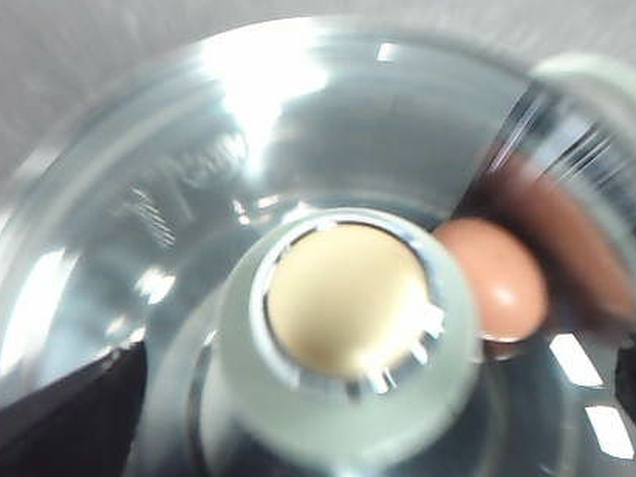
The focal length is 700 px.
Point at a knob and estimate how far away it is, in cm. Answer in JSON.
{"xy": [347, 308], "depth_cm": 17.4}
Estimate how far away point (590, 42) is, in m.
0.438
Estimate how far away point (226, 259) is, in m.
0.296
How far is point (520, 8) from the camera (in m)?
0.445
